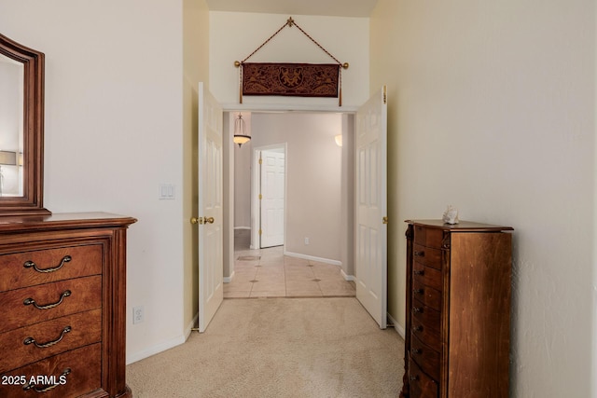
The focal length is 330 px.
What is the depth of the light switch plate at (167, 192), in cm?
237.1
